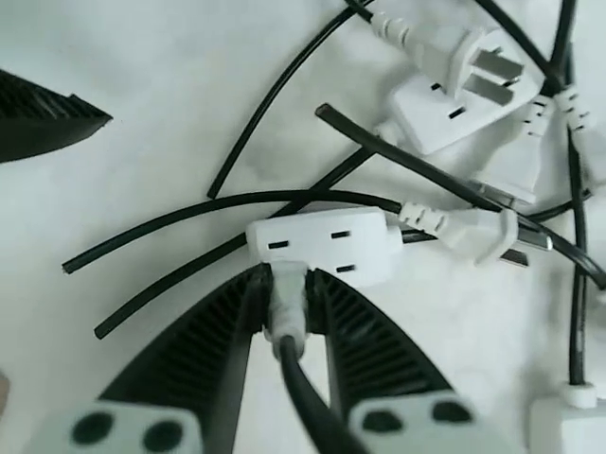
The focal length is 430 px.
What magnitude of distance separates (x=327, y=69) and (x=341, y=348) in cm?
11.8

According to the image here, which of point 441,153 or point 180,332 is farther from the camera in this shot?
point 441,153

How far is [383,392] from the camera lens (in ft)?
0.275

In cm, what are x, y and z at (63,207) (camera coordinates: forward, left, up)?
(16.9, 9.1, 0.5)

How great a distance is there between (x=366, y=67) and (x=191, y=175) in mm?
82

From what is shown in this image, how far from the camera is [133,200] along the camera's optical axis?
16.9 cm

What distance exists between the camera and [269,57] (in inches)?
6.85

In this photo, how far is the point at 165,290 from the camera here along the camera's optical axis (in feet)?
0.530

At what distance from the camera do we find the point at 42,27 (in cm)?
17.5

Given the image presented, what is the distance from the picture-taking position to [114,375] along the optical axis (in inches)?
6.51

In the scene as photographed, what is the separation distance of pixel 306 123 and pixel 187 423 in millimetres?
125

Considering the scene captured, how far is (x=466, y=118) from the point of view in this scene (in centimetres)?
14.8

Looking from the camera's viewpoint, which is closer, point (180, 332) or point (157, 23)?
point (180, 332)

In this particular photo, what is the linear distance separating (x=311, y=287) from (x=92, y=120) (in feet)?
0.248

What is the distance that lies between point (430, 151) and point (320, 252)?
5.2 centimetres

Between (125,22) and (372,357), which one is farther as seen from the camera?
(125,22)

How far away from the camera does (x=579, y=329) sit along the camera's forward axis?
155 millimetres

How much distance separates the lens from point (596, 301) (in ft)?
0.543

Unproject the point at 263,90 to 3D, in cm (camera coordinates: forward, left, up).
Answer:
(17.3, 1.4, 5.3)

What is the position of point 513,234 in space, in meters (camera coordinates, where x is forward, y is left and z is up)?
(0.142, -0.071, -0.004)

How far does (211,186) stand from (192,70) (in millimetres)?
49
